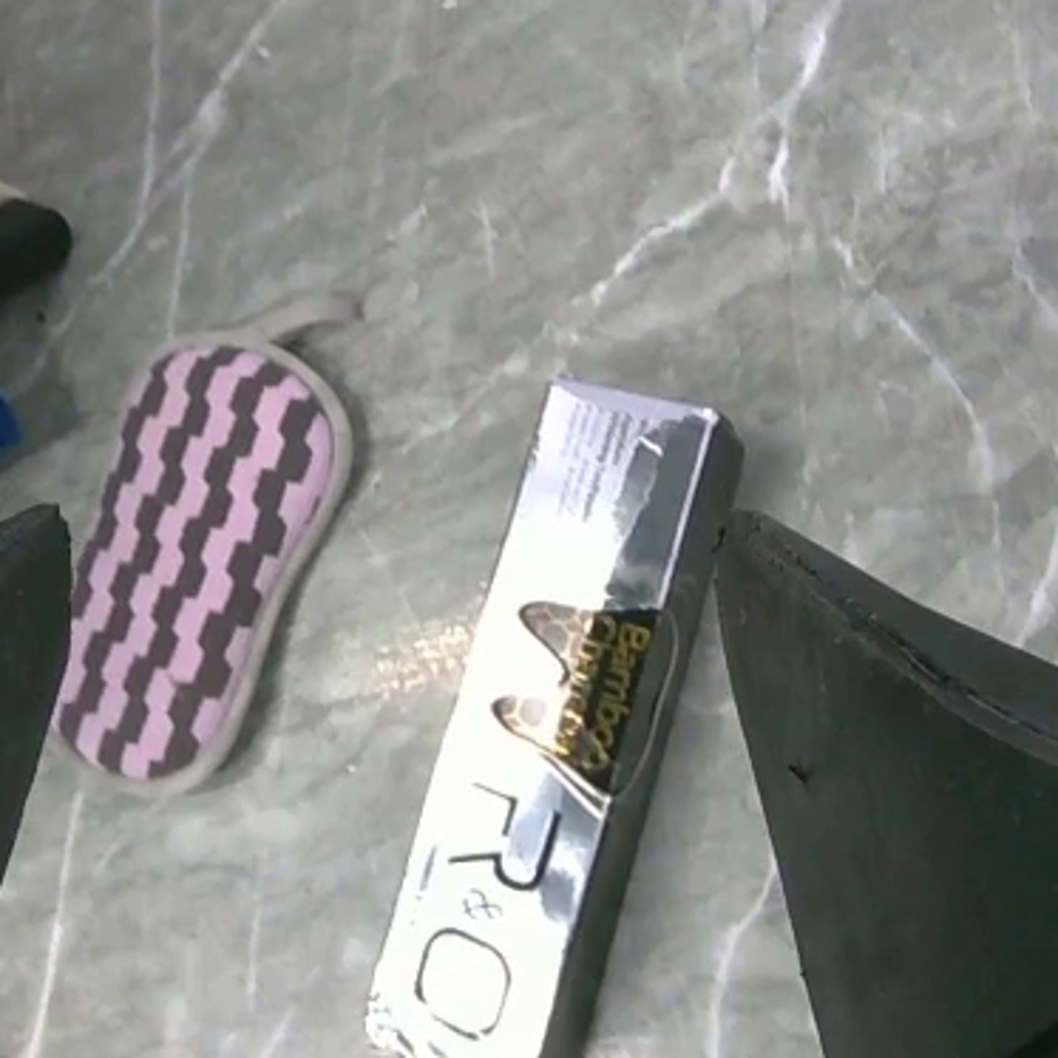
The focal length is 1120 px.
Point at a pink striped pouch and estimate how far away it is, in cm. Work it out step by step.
Location: (202, 560)
Endpoints: (135, 791), (275, 312)
Apparent size = sqrt((275 - 135)**2 + (791 - 312)**2) = 499 px
Physical size ~ 16.4 cm
Depth = focal length * physical size / apparent size = 1120 * 16.4 / 499 = 36.8 cm
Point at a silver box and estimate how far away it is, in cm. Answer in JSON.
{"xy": [560, 721], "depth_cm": 28.9}
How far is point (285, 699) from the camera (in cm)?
36.3
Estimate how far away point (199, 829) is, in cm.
36.3
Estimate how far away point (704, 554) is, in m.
0.31
